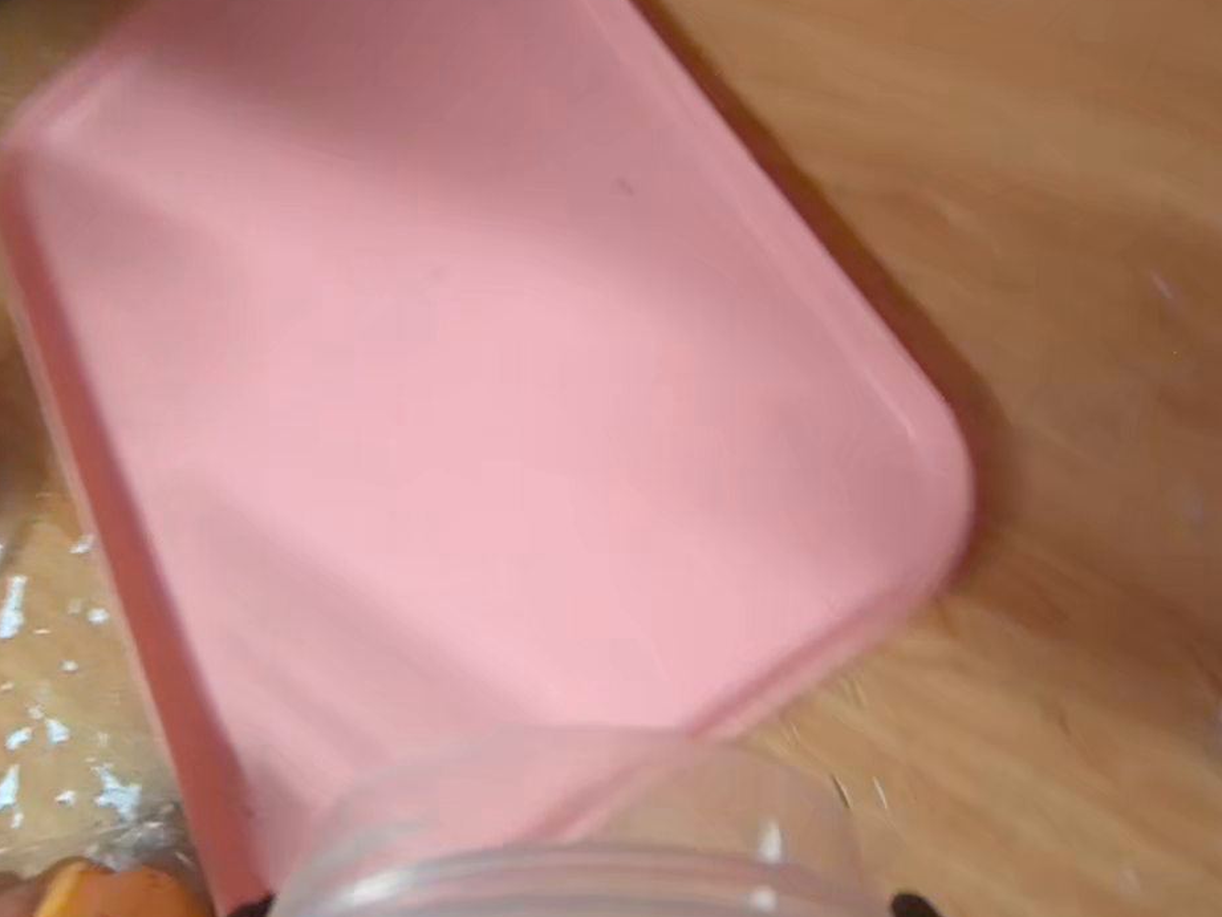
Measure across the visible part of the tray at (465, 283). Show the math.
Real size ≈ 23.8 cm
Edge pixels: (56, 435), (775, 183)
Size in pixels = √((775 - 56)² + (435 - 183)²) = 762 px
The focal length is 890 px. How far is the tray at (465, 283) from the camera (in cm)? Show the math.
Depth = focal length · real size / size in pixels = 890 · 23.8 / 762 = 27.8 cm
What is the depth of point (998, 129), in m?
0.228
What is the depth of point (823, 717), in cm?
21.1
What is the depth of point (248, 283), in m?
0.292
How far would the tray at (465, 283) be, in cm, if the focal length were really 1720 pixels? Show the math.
Depth = focal length · real size / size in pixels = 1720 · 23.8 / 762 = 53.7 cm
